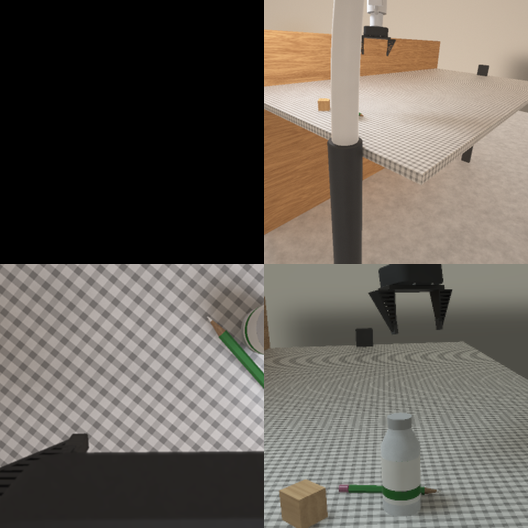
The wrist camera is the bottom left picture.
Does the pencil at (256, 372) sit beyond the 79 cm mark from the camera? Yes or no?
no
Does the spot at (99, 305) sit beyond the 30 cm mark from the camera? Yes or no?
yes
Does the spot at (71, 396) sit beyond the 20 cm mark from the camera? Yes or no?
yes
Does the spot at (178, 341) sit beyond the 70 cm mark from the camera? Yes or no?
no
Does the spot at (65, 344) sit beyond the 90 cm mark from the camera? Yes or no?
no
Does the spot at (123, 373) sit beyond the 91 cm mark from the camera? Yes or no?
no
